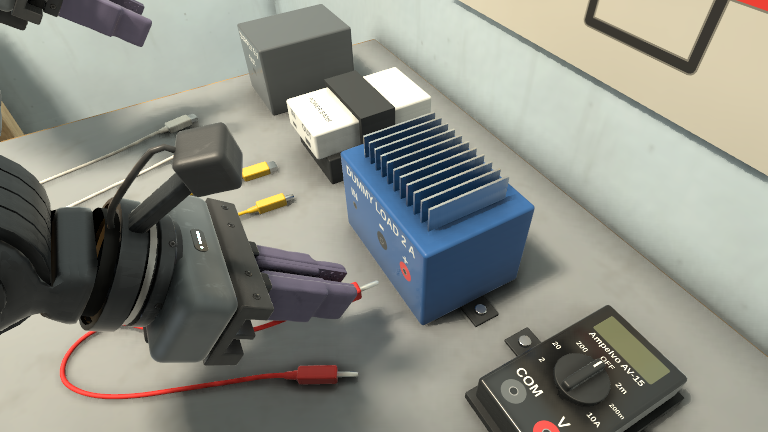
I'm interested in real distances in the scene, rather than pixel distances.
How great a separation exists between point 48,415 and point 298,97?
36.2 centimetres

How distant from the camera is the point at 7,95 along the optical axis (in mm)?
1058

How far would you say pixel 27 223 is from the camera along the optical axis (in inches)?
8.14

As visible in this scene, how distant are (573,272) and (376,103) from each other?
0.839ft

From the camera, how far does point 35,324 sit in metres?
0.41

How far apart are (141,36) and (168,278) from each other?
1.112 feet

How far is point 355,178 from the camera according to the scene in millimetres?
409

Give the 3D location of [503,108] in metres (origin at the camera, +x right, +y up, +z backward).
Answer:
(0.138, 0.124, -0.556)

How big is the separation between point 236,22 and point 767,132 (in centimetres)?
116.0

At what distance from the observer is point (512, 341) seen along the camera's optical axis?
38.3 centimetres

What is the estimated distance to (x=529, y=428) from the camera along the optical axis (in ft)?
1.00

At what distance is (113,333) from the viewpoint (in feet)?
1.32

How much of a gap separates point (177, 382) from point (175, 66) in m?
1.02

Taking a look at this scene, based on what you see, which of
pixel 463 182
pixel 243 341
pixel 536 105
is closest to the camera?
pixel 463 182

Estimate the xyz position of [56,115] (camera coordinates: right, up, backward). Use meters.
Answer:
(-0.766, 0.235, -1.130)

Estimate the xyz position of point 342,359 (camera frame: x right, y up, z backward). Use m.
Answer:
(-0.033, -0.113, -0.380)

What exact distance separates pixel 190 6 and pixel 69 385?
3.285 ft

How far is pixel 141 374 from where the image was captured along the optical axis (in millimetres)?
376

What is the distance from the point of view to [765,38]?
0.29 m

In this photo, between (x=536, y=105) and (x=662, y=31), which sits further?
(x=536, y=105)

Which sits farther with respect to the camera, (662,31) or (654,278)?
(654,278)

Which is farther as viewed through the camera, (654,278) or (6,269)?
(654,278)

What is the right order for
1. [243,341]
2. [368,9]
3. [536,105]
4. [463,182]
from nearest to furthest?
[463,182] → [243,341] → [536,105] → [368,9]
